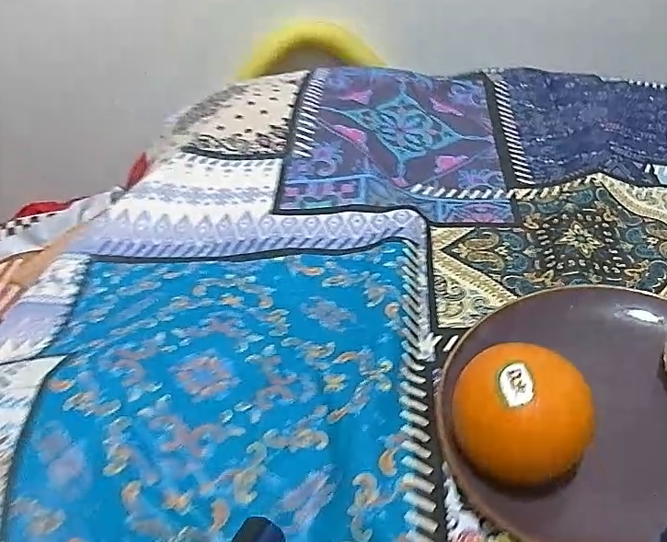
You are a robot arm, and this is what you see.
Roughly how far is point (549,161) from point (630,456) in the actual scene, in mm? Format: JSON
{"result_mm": 322}

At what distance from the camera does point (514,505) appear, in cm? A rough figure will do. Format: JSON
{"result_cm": 22}

